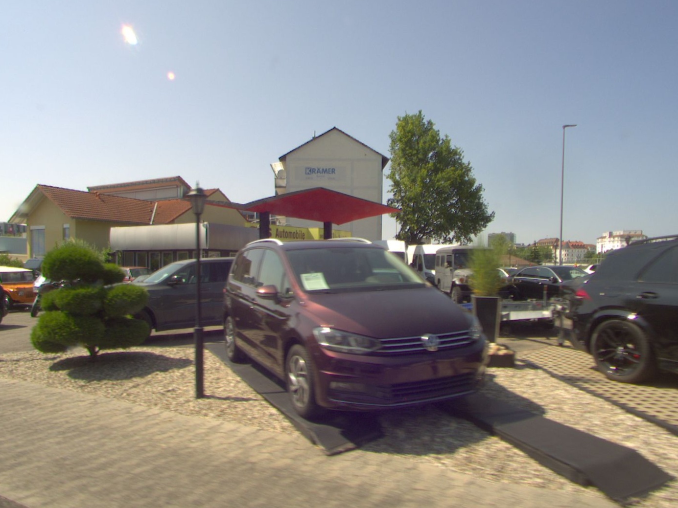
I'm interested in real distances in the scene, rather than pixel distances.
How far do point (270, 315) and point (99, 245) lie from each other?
32.2 meters

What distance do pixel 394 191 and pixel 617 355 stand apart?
4420cm

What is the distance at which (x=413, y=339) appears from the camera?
12.9 feet

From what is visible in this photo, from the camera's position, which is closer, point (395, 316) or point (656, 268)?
point (395, 316)

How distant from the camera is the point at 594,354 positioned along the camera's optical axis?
6.44 meters

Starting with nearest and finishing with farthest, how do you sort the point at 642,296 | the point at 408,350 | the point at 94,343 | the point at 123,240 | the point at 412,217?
the point at 408,350
the point at 642,296
the point at 94,343
the point at 123,240
the point at 412,217

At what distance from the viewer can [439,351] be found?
3.89 metres

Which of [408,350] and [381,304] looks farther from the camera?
[381,304]

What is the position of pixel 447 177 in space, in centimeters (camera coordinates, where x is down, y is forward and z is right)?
(-721, 4815, 1055)

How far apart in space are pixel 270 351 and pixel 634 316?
4.64 meters

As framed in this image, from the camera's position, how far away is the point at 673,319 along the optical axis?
17.8 ft

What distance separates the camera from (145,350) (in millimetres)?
7945

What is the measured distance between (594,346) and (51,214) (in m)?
35.3

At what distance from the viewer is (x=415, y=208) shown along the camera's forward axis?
4877 centimetres

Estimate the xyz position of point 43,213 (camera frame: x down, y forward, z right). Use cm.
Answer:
(-272, 3317, -2086)

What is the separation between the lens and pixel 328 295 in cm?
443

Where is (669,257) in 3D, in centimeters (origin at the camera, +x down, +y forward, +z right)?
(5, 570, 379)

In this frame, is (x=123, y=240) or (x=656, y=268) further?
(x=123, y=240)

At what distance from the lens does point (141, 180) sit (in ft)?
136

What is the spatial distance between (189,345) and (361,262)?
15.9 ft

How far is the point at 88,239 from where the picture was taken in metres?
32.0

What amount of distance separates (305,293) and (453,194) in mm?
47019

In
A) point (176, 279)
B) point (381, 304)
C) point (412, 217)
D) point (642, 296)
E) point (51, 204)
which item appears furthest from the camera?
point (412, 217)
